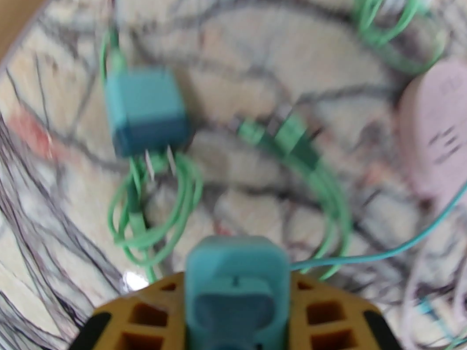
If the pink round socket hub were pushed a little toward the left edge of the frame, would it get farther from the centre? no
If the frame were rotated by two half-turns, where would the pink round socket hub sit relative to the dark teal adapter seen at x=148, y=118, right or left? right
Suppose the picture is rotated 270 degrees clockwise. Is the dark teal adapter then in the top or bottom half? bottom
